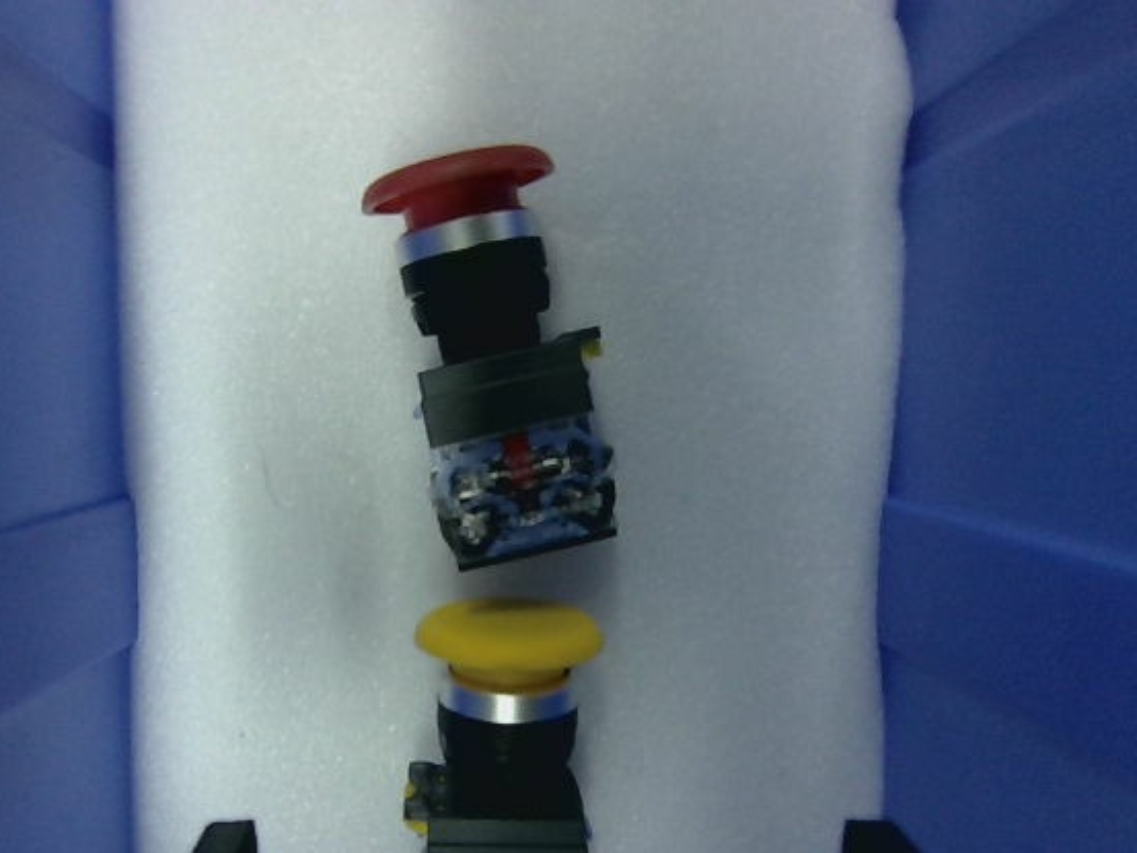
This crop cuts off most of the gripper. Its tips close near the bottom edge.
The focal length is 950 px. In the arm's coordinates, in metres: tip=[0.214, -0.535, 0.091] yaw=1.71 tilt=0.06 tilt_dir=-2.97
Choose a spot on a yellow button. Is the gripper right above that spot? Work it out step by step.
Yellow button: pixel (500, 642)
Spot straight below the gripper: (547, 771)
Gap right in the picture ≈ -0.009 m
Gap up in the picture ≈ 0.028 m
Picture right, in the arm's axes = (cos(yaw), sin(yaw)) = (cos(1.71), sin(1.71)) = (-0.139, 0.990)
Picture up, in the arm's axes = (-sin(yaw), cos(yaw)) = (-0.990, -0.139)
Move = gap right × picture right + gap up × picture up = -0.009 × (-0.139, 0.990) + 0.028 × (-0.990, -0.139) = (-0.026, -0.013) m
New position = tip + move = (0.214, -0.535) + (-0.026, -0.013) = (0.188, -0.548) m
Length of the move = √((-0.026)² + (-0.013)²) = 0.029 m
Lined up (within 0.02 m)? 0.029 ≥ 0.02, so no
